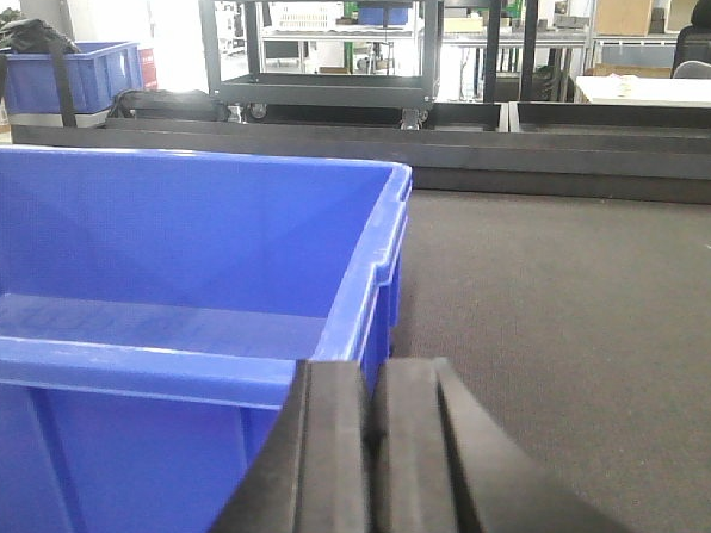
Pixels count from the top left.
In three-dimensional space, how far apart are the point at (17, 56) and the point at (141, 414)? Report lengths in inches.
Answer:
approx 62.2 inches
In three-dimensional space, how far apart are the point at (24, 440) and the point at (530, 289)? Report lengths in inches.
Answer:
approx 20.8 inches
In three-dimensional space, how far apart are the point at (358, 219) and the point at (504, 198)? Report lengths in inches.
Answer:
approx 19.2 inches
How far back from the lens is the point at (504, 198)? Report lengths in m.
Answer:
0.976 metres, roughly.
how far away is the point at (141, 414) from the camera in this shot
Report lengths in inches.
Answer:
11.0 inches from the camera.
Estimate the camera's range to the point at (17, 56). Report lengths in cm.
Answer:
151.8 centimetres, roughly.
